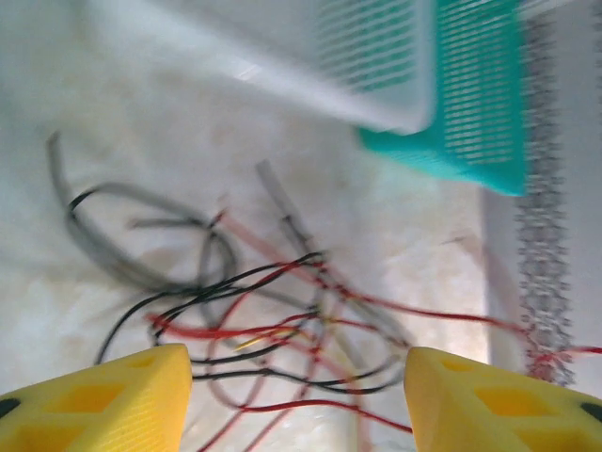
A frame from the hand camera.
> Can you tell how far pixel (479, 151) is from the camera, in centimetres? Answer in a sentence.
Pixel (479, 151) lies at roughly 50.5 cm from the camera.
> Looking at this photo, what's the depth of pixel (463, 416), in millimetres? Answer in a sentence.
The distance from the camera to pixel (463, 416) is 64 mm.
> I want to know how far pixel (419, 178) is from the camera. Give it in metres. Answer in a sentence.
The camera is separated from pixel (419, 178) by 0.497 m.
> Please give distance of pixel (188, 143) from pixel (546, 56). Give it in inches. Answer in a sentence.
As the crow flies, pixel (188, 143) to pixel (546, 56) is 27.0 in.
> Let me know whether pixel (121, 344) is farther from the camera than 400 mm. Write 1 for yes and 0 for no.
0
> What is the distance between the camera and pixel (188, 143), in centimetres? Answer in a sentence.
The camera is separated from pixel (188, 143) by 26.4 cm.
